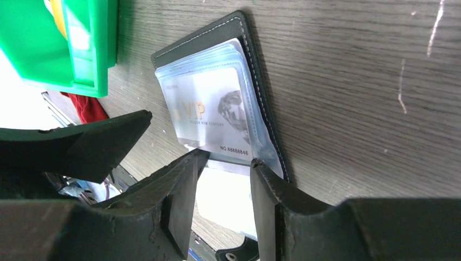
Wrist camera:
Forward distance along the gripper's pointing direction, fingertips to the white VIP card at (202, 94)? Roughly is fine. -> Depth-wise, along the approach, the white VIP card at (202, 94) lies in front of the fingers by 0.03 m.
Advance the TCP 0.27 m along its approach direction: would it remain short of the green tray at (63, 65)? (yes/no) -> No
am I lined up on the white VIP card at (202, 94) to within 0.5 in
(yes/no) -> No
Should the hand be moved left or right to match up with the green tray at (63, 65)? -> From the hand's current position, the green tray at (63, 65) is to the left.
